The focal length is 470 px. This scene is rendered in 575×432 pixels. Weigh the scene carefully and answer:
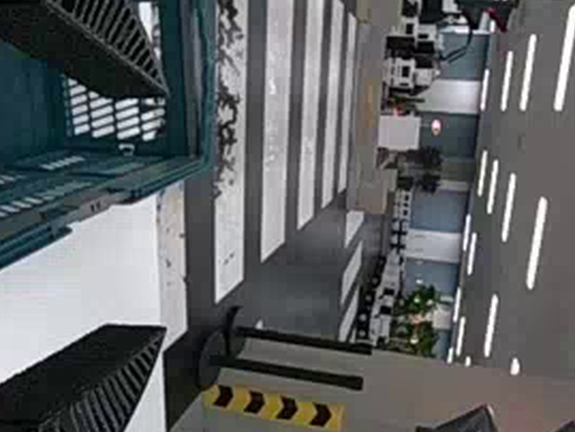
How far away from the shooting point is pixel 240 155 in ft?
9.287

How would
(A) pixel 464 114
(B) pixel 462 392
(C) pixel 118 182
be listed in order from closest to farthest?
(C) pixel 118 182 < (B) pixel 462 392 < (A) pixel 464 114

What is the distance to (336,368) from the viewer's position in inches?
117.23

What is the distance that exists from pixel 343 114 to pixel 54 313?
216.83 inches

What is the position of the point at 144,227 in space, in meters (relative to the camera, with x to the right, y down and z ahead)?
(-0.188, 0.015, 0.637)

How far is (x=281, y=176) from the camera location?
3.631 metres

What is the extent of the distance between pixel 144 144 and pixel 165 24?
0.111 meters

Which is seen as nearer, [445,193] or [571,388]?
[571,388]

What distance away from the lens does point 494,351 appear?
7863mm

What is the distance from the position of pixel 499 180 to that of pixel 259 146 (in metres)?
7.734

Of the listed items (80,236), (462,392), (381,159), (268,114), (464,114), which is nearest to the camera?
(80,236)

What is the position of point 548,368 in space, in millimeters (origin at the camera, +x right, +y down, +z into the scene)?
(2885, 1695, 4870)

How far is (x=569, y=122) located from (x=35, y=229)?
598.7 centimetres

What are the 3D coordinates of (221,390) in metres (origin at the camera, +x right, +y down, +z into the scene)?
(-0.370, 0.997, 2.698)

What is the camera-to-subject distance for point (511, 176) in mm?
8048

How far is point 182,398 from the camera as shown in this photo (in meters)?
2.458

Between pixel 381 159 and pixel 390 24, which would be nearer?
pixel 390 24

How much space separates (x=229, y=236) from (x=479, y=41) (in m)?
12.638

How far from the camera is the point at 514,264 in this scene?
7187 mm

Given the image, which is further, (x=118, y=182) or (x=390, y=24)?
(x=390, y=24)

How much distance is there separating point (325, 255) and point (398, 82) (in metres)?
4.627

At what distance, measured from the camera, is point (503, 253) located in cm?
804.3

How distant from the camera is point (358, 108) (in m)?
6.705
